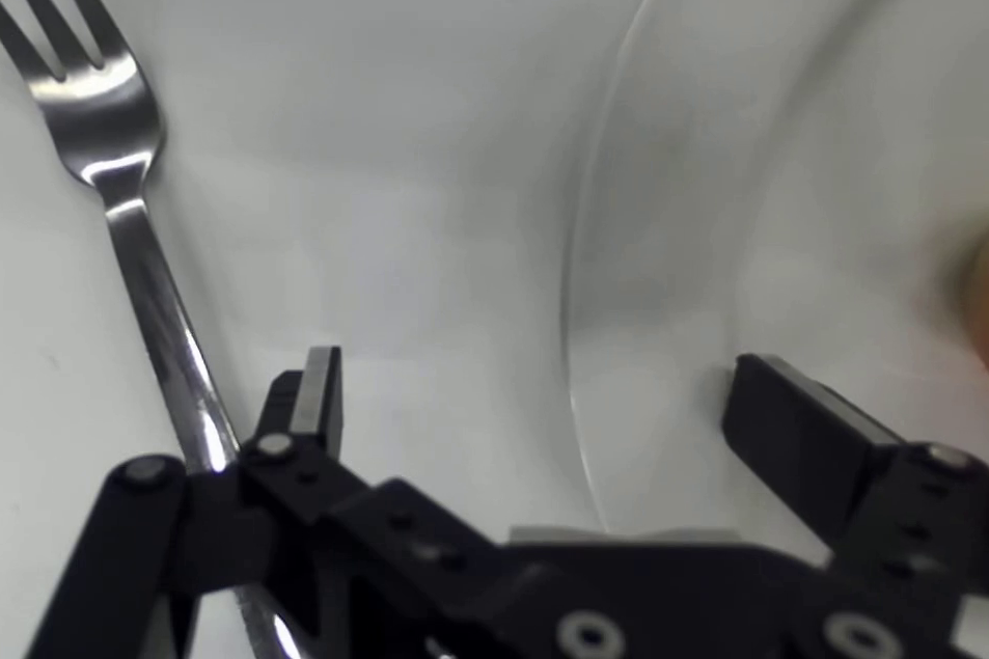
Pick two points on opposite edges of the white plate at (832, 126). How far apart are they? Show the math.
True span: about 9.4 cm
Edge pixels: (576, 230), (978, 236)
Apparent span = sqrt((978 - 576)^2 + (236 - 230)^2) = 402 px
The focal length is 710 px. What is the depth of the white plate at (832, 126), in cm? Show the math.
Depth = focal length * true span / apparent span = 710 * 9.4 / 402 = 16.6 cm
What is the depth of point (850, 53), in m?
0.16
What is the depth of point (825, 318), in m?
0.17
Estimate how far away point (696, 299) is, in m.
0.17
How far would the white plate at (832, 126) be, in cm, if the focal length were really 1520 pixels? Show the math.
Depth = focal length * true span / apparent span = 1520 * 9.4 / 402 = 35.5 cm
